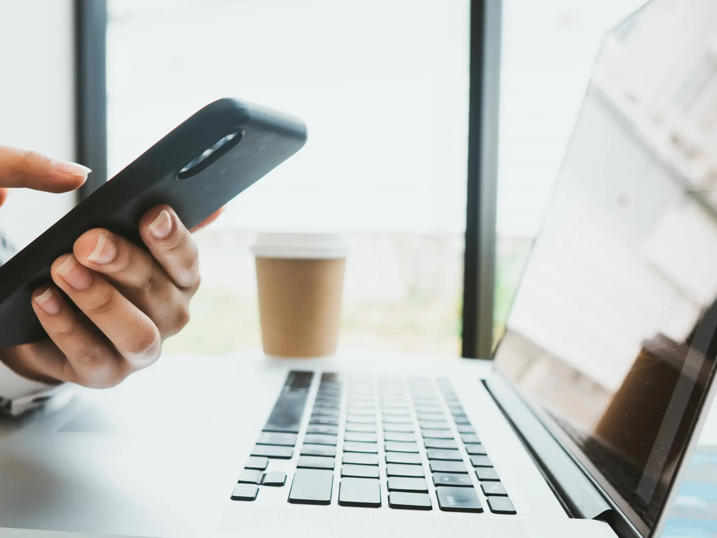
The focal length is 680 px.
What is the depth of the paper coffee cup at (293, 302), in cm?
77.2
